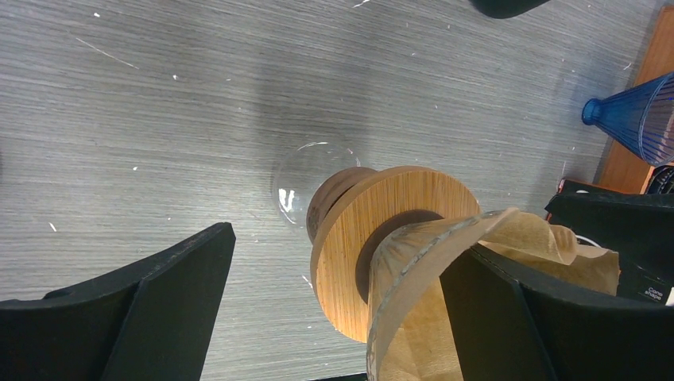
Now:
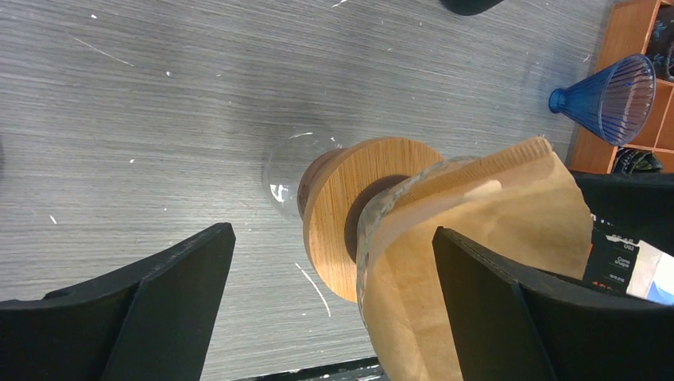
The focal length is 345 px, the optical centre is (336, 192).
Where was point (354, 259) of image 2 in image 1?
[364, 299]
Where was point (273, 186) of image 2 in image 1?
[282, 197]
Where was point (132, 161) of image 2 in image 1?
[135, 169]
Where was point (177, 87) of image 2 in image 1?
[184, 92]
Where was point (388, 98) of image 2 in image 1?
[409, 106]
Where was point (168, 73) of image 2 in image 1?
[174, 76]
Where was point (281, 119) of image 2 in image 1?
[294, 127]
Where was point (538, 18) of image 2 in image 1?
[578, 22]
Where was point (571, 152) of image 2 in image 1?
[601, 166]
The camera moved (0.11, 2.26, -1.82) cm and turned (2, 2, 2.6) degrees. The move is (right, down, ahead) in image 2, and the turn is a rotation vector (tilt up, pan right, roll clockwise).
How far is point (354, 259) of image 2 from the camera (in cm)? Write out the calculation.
Same point in image 1: (364, 299)
Lens distortion: small
Corrected for the turn = (364, 299) rotated by (-2, -2, -2.6) degrees = (357, 311)
Disparity in y = 311 − 259 = 52 px
Pixels from centre = 311 − 192 = 119 px
Depth = (focal length × move down − pixels from centre × move ahead) ÷ disparity = (345 × 2.26 − 119 × (-1.82)) ÷ 52 = (779.7 − (-216.58)) ÷ 52 = 996.28 ÷ 52 = 19.2 cm
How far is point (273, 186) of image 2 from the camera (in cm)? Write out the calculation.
Same point in image 1: (282, 197)
Lens distortion: small
Corrected for the turn = (282, 197) rotated by (-2, -2, -2.6) degrees = (270, 212)
Disparity in y = 212 − 186 = 26 px
Pixels from centre = 212 − 192 = 20 px
Depth = (focal length × move down − pixels from centre × move ahead) ÷ disparity = (345 × 2.26 − 20 × (-1.82)) ÷ 26 = (779.7 − (-36.4)) ÷ 26 = 816.1 ÷ 26 = 31.4 cm
